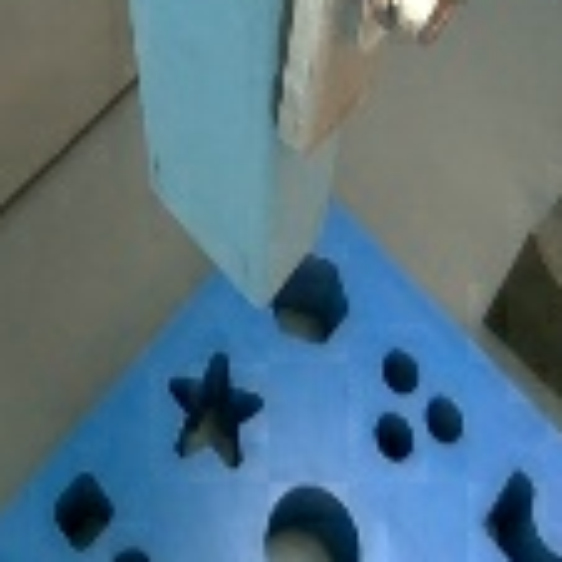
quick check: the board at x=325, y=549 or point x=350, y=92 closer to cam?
point x=350, y=92

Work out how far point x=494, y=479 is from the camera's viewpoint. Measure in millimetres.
about 391 millimetres

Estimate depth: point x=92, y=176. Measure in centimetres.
about 48.4 centimetres

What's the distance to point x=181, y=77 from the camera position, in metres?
about 0.156 metres

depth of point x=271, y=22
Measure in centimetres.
about 12.5 centimetres

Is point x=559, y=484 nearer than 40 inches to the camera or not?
yes

